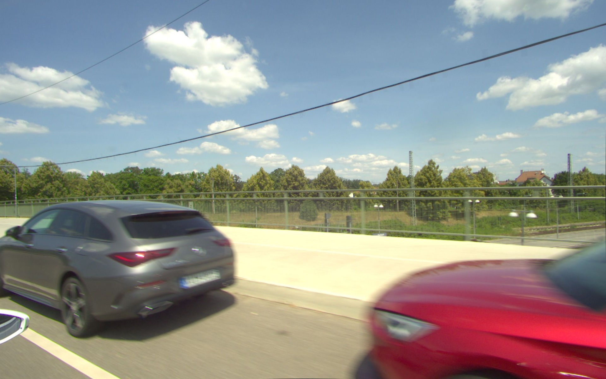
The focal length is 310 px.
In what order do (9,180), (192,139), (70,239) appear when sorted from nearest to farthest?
(70,239)
(192,139)
(9,180)

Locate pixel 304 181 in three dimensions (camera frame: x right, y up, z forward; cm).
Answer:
(33, 334, 7879)

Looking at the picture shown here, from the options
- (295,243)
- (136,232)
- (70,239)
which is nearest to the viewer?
(136,232)

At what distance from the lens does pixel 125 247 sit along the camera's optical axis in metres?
3.22

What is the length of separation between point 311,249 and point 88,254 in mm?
4351

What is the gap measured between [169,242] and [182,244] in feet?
0.51

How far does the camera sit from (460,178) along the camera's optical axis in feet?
240

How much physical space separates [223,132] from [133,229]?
9.19 m

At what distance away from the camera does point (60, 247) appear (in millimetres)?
3596

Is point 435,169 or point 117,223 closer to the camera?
point 117,223

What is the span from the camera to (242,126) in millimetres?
11517

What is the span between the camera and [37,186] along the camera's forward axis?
6655 centimetres

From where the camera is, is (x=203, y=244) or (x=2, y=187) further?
(x=2, y=187)

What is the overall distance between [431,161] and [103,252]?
73052 mm

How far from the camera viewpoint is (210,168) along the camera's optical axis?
2987 inches

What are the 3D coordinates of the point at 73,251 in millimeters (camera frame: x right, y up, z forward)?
(-2523, -598, 3401)

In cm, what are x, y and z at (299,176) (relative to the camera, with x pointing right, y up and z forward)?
(-108, 446, 7695)

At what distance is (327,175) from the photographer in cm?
7914

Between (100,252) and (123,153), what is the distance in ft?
47.7

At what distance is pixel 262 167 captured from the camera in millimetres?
78162

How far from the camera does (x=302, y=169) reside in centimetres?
7877

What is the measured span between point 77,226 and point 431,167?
7199cm

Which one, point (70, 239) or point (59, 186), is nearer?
point (70, 239)
